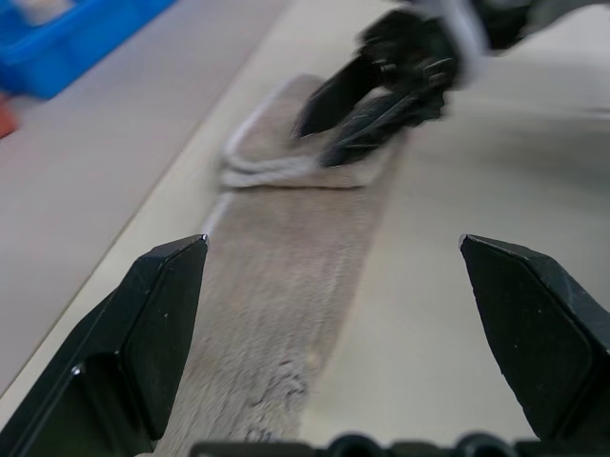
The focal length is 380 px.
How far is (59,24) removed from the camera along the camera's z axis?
0.342 meters

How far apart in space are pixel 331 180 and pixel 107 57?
0.327 meters

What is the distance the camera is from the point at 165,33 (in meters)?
0.439

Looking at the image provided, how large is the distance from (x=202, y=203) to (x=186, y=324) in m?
0.195

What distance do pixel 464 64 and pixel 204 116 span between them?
217mm

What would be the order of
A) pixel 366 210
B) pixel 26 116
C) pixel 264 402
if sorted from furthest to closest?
pixel 26 116 → pixel 366 210 → pixel 264 402

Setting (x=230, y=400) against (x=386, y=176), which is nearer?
(x=230, y=400)

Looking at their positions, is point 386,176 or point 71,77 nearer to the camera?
point 386,176

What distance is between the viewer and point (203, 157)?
0.978 ft

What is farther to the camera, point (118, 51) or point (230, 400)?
point (118, 51)

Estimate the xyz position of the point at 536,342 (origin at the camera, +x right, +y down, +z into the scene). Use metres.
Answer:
(0.045, 0.022, 0.072)

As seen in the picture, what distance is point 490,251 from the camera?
0.293 feet

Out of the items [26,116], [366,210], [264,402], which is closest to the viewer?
[264,402]

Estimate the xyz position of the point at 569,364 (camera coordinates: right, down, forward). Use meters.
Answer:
(0.045, 0.023, 0.063)

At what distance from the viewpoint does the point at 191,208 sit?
0.268 metres

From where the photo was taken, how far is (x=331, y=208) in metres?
0.254

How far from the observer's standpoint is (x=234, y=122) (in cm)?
32.1

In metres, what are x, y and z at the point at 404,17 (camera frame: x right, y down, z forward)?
(0.059, -0.126, 0.220)

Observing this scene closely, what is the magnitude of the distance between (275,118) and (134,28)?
25.0 centimetres

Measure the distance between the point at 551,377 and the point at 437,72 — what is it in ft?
0.614

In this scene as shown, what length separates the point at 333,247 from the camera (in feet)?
0.780

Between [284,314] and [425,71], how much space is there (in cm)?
16.0

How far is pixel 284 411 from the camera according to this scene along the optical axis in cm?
18.5
